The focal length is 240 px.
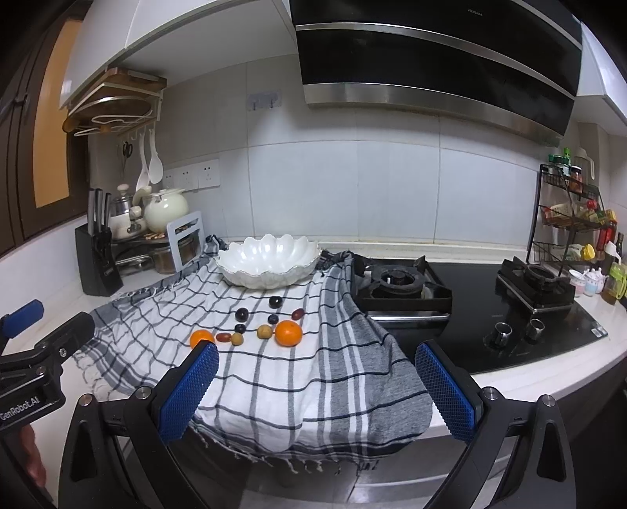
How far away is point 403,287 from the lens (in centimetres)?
46.8

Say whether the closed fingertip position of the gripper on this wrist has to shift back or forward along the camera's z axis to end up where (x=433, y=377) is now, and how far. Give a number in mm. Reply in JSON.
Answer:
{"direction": "back", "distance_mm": 37}

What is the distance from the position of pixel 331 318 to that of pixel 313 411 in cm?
20.0

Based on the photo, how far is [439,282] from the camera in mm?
481

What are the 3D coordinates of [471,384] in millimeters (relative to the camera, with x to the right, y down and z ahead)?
(60, 45, 72)

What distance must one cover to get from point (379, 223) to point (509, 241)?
52.1 centimetres

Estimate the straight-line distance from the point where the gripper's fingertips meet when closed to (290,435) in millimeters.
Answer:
214

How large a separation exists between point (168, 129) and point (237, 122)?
29.0cm

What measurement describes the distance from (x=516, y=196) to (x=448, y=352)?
67.8cm

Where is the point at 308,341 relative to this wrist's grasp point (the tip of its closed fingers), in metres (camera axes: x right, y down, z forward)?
(-0.017, 0.088, 0.274)

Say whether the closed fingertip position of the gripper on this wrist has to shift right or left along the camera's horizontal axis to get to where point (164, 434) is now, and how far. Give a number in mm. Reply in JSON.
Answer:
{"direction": "left", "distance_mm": 54}

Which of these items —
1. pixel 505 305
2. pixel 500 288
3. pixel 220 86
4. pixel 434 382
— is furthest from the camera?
pixel 220 86

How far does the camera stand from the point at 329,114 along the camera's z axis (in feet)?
1.963

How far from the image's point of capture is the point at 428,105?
47.0 centimetres

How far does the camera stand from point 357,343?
1.240 ft

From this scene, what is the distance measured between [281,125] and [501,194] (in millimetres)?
754

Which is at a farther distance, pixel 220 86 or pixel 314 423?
pixel 220 86

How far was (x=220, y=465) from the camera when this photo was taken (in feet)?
1.062

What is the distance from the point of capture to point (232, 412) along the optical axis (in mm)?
264

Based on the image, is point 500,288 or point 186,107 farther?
point 186,107

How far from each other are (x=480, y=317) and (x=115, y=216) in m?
1.093

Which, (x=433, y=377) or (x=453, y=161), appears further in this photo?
(x=453, y=161)

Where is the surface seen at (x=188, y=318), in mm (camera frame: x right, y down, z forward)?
(-279, 108, 461)

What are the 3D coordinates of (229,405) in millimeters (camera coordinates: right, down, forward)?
(-119, 185, 274)

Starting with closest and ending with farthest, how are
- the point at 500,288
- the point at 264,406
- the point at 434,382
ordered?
the point at 434,382
the point at 264,406
the point at 500,288

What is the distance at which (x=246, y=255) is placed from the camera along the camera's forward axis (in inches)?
27.64

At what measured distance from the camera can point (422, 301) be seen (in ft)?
1.392
